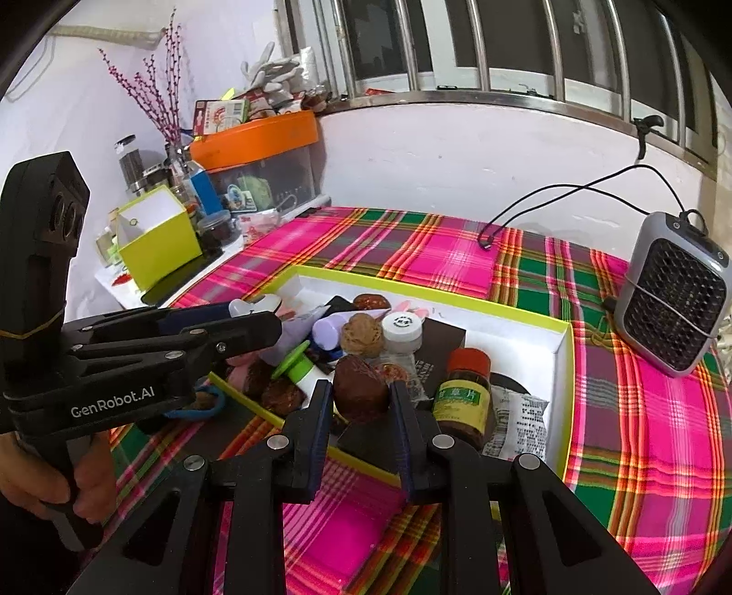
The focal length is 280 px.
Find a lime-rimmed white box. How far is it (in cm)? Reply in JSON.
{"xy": [530, 348], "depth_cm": 20.8}
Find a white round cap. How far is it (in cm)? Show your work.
Pixel: (402, 327)
Edge pixels: (382, 327), (421, 327)
Size in the image = 421 − 382 = 39 px
Real size ≈ 2.6 cm
Depth = focal length × real size ÷ size in the image = 280 × 2.6 ÷ 39 = 18.7 cm
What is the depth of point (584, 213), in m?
0.38
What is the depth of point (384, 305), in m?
0.25
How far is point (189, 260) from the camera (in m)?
0.45
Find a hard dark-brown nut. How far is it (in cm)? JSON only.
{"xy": [359, 389], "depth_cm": 11.5}
